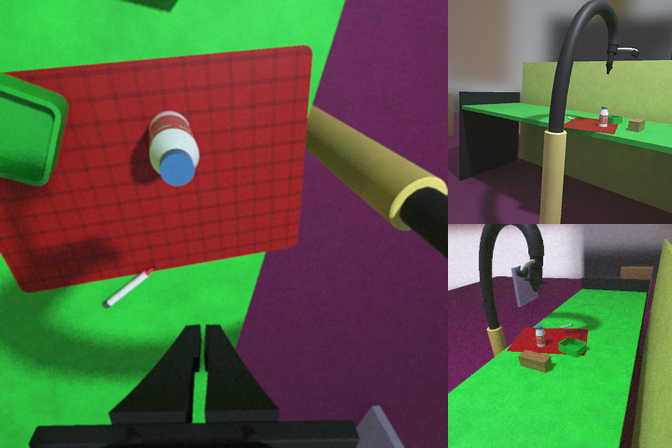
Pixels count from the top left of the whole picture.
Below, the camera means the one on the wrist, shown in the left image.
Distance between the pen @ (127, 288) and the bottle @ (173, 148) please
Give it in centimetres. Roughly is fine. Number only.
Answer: 26
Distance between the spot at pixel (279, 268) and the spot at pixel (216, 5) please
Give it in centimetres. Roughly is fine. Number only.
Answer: 118
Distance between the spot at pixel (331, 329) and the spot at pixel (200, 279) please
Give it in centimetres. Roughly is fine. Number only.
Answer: 143
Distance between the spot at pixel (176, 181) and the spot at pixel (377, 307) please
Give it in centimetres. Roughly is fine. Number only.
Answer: 170
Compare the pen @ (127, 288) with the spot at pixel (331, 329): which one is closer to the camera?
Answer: pen @ (127, 288)
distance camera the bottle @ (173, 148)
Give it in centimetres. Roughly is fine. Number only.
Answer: 29
